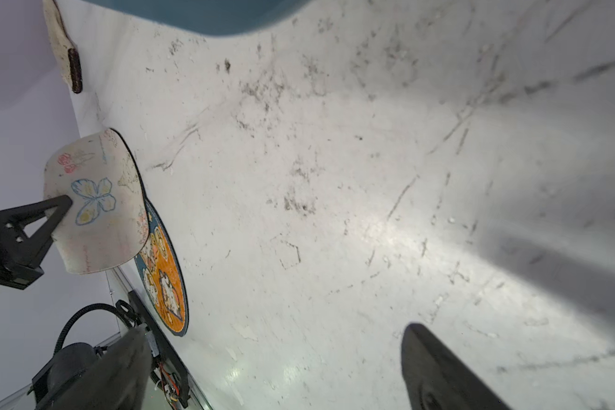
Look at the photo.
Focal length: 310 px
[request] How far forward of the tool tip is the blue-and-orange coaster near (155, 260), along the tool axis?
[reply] About 0.237 m.
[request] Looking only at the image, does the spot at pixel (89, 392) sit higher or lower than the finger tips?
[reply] Lower.
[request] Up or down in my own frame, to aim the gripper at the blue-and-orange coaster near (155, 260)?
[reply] Down.
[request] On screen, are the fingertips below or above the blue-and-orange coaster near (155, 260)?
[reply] Below.
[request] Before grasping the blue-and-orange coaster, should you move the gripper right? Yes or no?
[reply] No.
